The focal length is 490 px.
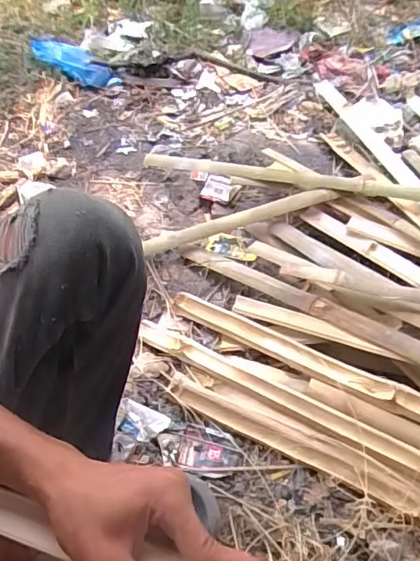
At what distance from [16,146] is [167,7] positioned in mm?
668

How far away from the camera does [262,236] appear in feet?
3.206

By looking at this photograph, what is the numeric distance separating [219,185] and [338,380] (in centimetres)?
51.1

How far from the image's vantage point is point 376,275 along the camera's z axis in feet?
2.857

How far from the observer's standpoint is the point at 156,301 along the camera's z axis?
90.5 centimetres

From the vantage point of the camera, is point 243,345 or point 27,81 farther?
point 27,81

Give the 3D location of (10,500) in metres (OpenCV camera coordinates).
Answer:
(-0.159, 0.175, 0.373)

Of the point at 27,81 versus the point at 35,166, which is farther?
the point at 27,81

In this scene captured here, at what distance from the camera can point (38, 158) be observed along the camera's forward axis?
1.111 metres

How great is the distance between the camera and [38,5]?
1453mm

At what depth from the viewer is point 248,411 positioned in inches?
29.88

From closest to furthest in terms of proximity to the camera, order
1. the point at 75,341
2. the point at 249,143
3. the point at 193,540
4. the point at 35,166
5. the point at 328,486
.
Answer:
1. the point at 193,540
2. the point at 75,341
3. the point at 328,486
4. the point at 35,166
5. the point at 249,143

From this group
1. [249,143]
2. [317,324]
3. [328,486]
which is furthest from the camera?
[249,143]

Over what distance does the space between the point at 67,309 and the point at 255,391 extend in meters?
0.440

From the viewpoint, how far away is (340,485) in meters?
0.697

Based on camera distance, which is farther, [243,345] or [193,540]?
[243,345]

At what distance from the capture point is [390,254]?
90.2cm

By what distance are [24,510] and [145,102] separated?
1.097m

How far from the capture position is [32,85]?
125.4 centimetres

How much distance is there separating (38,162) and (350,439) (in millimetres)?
854

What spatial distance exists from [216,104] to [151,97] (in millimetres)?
168

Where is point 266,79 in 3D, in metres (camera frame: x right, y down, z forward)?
(0.149, -0.530, 1.330)

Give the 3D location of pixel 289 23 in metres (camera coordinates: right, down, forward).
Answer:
(0.227, -0.731, 1.440)
